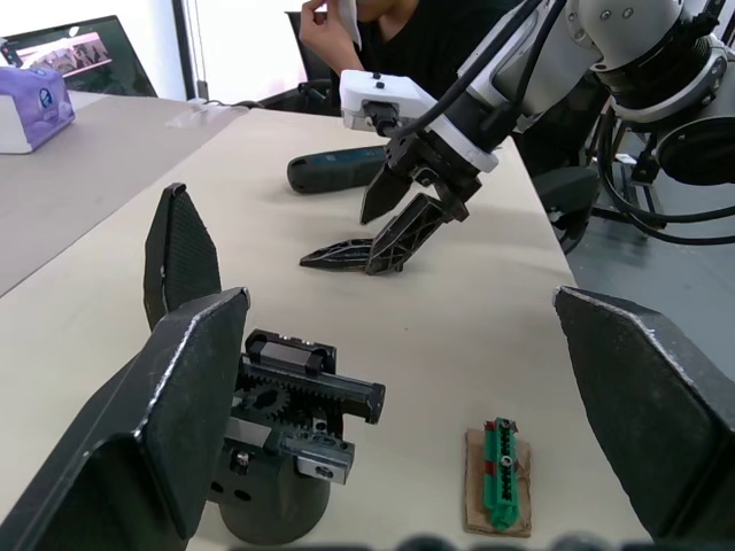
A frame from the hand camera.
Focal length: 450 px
distance camera to the spot at pixel column 262, row 188	0.47 metres
depth at the spot at pixel column 479, row 119	0.28 metres
proximity winner the spot at pixel column 500, row 284 vs the spot at pixel column 76, row 199	the spot at pixel column 500, row 284
